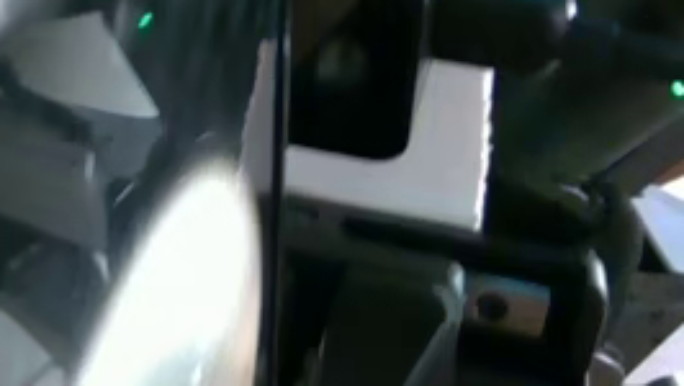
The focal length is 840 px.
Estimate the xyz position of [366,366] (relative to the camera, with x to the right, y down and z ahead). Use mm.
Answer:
(3, 26, 127)

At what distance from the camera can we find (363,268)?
14.3 centimetres

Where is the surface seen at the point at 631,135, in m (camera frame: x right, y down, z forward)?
(0.068, -0.014, 0.208)

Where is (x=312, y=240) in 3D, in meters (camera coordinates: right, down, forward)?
(-0.006, 0.008, 0.149)

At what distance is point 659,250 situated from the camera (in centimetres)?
29.1

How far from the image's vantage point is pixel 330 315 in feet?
0.476

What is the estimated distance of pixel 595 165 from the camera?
21.4 cm

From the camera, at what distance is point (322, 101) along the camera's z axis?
0.139 metres

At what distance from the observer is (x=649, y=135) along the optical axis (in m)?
0.209

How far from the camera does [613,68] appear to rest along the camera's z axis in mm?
196

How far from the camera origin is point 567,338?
16.5 cm

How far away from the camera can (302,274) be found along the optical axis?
146mm
